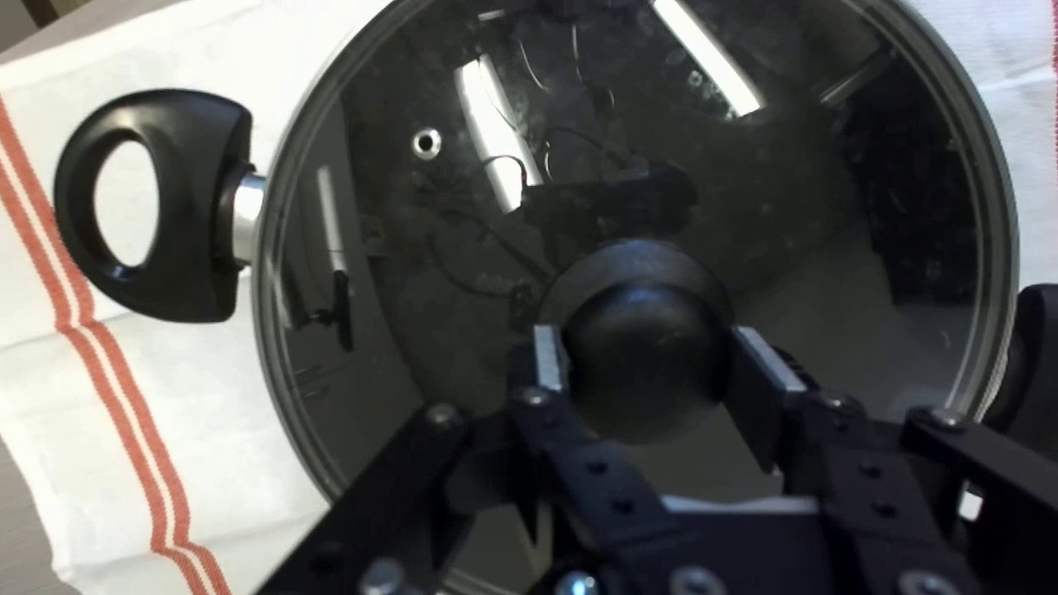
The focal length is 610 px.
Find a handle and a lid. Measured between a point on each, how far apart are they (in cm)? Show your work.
Handle: at (188, 125), depth: about 20.1 cm
Lid: at (758, 130), depth: about 18.5 cm
Offset in the image plane: about 18.3 cm
Depth offset = 20.1 - 18.5 = 1.6 cm
Straight-line distance = sqrt(offset in the image plane^2 + depth offset^2) = sqrt(18.3^2 + 1.6^2) = 18.4 cm
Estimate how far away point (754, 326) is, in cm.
20.2
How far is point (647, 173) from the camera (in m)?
0.187
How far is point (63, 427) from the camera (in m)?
0.348
